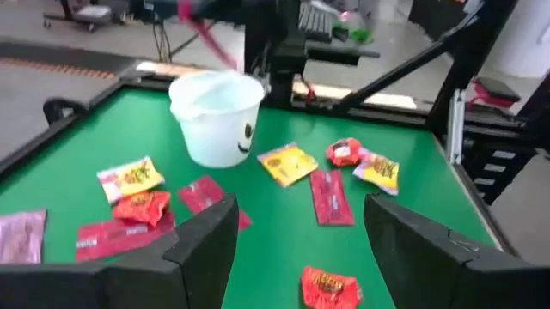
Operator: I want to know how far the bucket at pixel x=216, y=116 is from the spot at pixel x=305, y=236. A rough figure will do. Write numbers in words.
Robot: Twenty centimetres.
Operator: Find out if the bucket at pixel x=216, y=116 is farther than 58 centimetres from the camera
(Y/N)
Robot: N.
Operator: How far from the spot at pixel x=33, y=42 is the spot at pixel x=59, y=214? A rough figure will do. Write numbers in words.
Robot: Three hundred seventy-eight centimetres.
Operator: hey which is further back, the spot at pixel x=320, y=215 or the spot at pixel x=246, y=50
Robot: The spot at pixel x=246, y=50.
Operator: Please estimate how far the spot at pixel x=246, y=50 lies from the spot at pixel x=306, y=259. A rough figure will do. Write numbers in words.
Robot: Seventy-six centimetres.
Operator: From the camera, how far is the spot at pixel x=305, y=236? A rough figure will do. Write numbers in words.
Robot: Thirty-seven centimetres.
